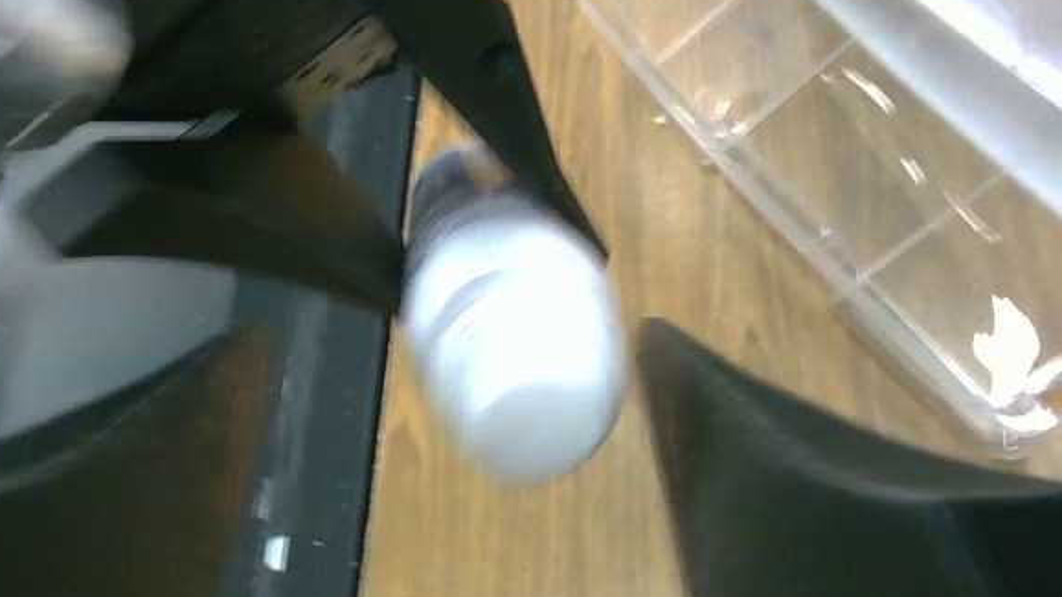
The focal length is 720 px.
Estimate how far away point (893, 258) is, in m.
0.273
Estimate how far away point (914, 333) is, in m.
0.261
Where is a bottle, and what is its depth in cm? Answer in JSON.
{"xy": [508, 313], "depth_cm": 11.6}
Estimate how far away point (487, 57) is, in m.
0.134
